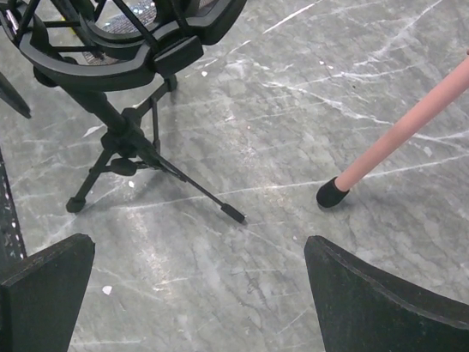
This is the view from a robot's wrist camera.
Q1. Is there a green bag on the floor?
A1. No

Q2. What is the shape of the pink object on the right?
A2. A long, straight rod

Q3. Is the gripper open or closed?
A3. Open

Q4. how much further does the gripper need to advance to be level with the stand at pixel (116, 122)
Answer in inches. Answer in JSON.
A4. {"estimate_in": 5.6}

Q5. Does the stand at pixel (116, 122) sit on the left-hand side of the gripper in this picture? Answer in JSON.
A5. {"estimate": true}

